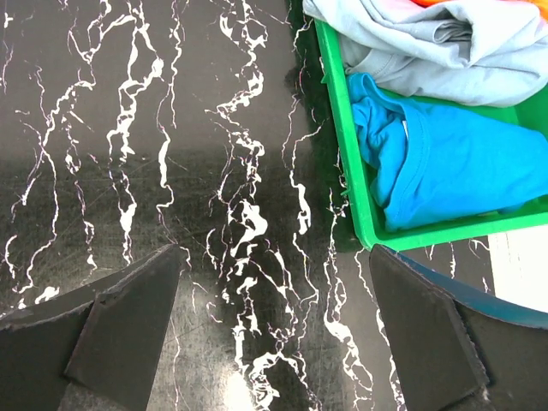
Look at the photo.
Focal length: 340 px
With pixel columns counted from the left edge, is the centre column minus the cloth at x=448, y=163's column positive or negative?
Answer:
Negative.
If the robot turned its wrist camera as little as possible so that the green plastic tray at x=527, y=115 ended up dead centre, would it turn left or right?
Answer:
Right.
